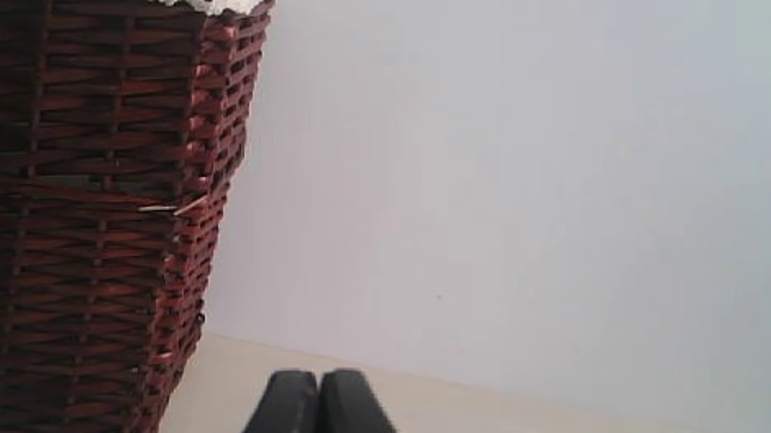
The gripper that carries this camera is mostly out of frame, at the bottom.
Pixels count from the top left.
To be in line with the basket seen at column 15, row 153, the fingertips should slide 15.7 cm left.
